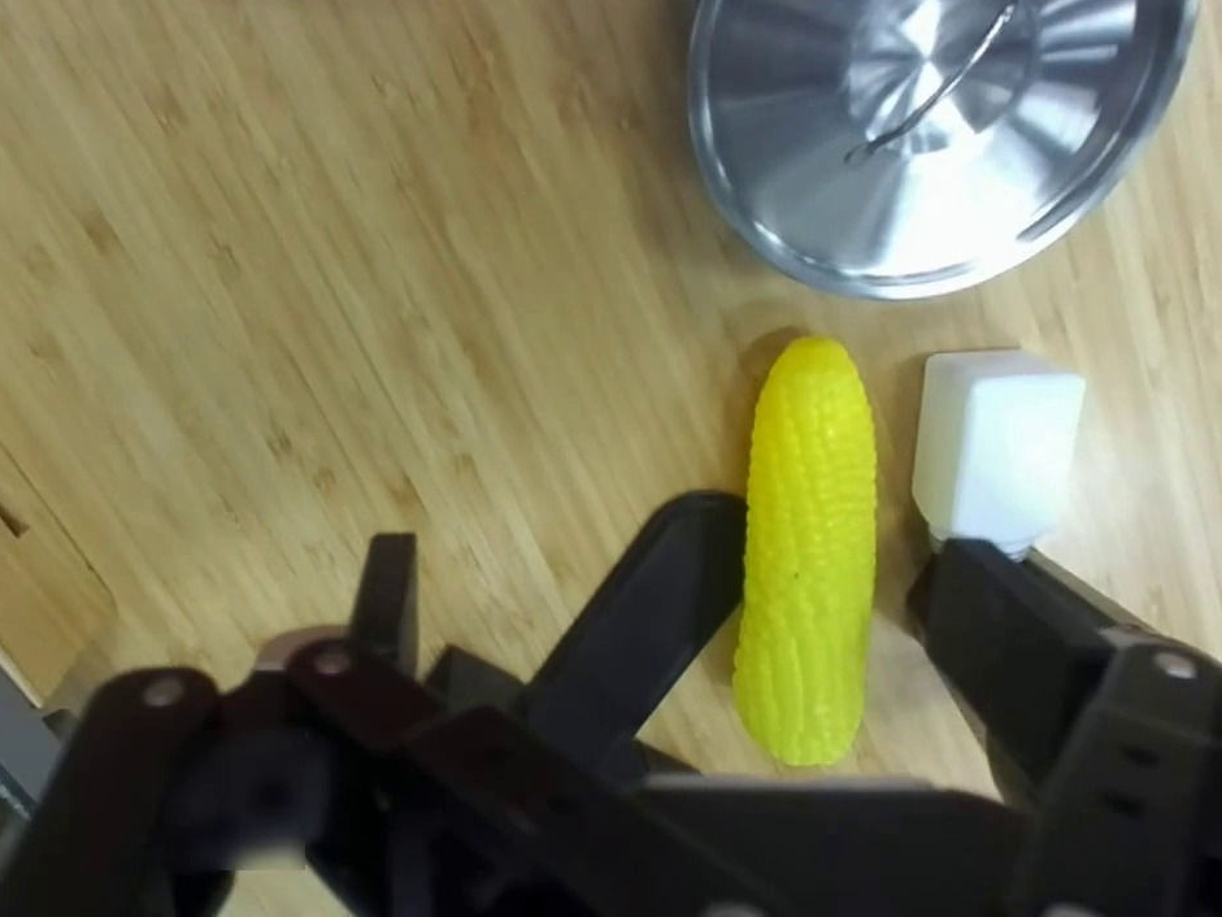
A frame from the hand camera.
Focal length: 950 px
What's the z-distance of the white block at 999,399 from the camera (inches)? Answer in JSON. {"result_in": 11.8}
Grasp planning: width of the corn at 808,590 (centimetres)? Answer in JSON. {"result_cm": 4.1}
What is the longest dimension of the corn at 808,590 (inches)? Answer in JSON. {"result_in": 6.1}
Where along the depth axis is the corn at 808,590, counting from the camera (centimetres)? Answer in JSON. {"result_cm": 32.1}
